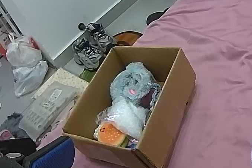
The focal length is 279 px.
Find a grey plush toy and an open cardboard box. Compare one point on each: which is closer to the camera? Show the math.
Grey plush toy: at (132, 85), depth ≈ 47.9 cm
Open cardboard box: at (166, 120), depth ≈ 40.5 cm
Compare the depths: 40.5 < 47.9
Closer: open cardboard box
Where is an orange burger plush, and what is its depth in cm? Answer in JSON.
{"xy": [110, 134], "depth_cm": 42.7}
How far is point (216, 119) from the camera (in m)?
0.442
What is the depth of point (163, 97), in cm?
39.9
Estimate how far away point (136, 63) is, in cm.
50.3
